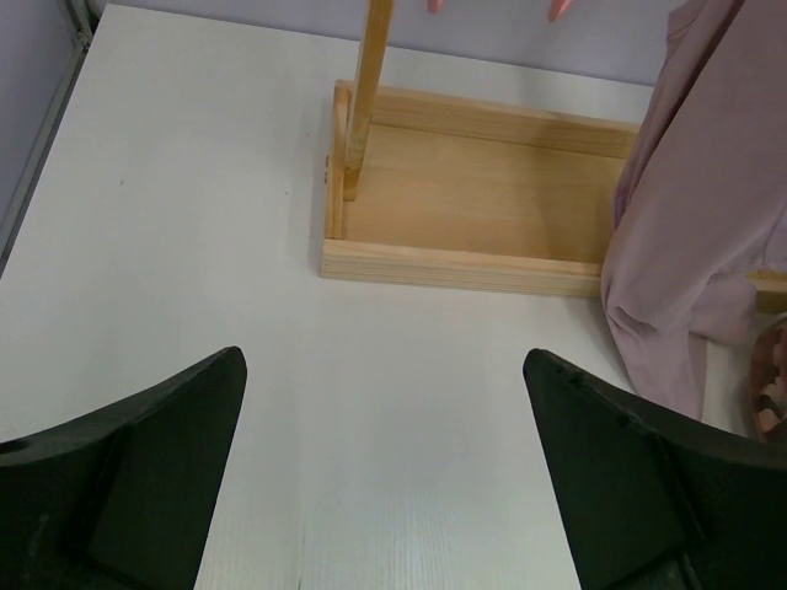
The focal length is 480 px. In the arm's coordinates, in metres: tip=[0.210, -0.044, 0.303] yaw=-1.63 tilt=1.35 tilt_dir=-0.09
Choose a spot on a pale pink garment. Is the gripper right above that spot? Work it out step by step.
Pale pink garment: pixel (701, 197)
Going straight down, the gripper lands at: (328, 479)
Offset right in the image ≈ 0.272 m
Offset up in the image ≈ 0.203 m
Image right, in the arm's axes = (cos(yaw), sin(yaw)) = (cos(-1.63), sin(-1.63)) = (-0.059, -0.998)
Image up, in the arm's axes = (-sin(yaw), cos(yaw)) = (0.998, -0.059)
Move = offset right × image right + offset up × image up = 0.272 × (-0.059, -0.998) + 0.203 × (0.998, -0.059) = (0.187, -0.283) m
New position = tip + move = (0.210, -0.044) + (0.187, -0.283) = (0.397, -0.327) m
Distance to move = √(0.187² + (-0.283)²) = 0.339 m
Lined up (within 0.02 m)? 0.339 ≥ 0.02, so no
